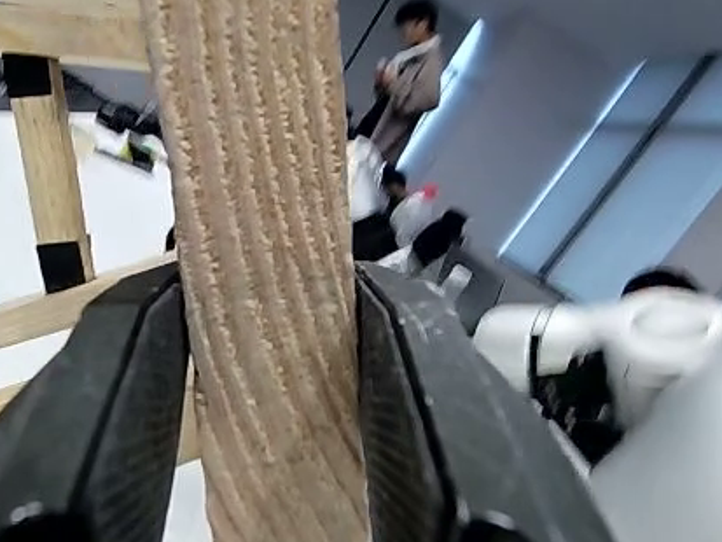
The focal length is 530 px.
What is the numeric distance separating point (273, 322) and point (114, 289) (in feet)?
0.086

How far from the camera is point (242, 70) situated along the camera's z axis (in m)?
0.078

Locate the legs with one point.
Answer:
(49,173)

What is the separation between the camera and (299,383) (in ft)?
0.290

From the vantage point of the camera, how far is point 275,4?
0.254 ft

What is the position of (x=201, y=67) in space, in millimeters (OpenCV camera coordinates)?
(-24, -30, 75)

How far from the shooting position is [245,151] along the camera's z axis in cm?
7.9

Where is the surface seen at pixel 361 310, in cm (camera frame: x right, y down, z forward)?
(0.0, 0.6, 8.8)

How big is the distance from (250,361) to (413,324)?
29mm

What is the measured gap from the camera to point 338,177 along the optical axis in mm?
88

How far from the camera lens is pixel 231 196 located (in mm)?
80

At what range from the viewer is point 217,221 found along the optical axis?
0.264ft

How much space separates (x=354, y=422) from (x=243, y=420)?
0.062 ft

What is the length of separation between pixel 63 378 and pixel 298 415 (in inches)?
1.59

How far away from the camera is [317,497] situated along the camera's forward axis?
94mm
